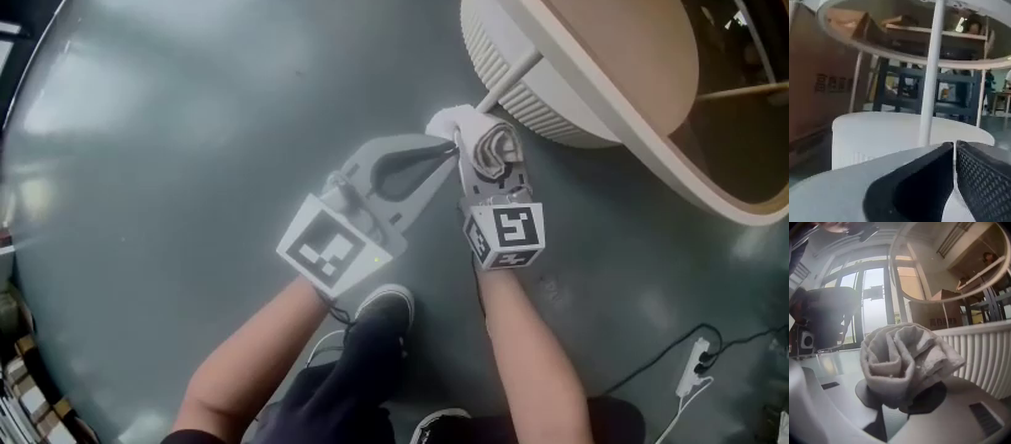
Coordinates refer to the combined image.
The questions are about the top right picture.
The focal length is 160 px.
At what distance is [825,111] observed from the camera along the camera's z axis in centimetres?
64.8

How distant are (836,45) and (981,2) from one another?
60.7cm

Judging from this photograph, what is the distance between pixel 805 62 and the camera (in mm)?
474

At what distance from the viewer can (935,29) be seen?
157 millimetres

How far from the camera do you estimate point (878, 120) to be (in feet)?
1.76

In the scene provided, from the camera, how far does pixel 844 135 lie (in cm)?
34.9

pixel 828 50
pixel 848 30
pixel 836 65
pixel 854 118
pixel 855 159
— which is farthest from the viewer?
pixel 836 65

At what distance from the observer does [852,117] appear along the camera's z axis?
51.1cm

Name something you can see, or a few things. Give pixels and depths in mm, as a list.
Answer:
- desk leg (932,68): 166 mm

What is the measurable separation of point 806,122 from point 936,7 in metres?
0.55

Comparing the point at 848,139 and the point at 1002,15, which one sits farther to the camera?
the point at 848,139

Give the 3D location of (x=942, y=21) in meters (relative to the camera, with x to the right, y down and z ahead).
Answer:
(0.045, -0.101, 0.155)

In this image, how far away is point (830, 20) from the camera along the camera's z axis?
32.7 centimetres

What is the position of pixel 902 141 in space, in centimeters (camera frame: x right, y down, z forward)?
(0.4, 6.7, 36.9)

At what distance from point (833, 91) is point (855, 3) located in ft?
1.69

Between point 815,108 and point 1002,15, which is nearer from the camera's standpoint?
point 1002,15

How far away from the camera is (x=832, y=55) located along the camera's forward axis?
611 mm

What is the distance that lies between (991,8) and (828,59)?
1.954ft
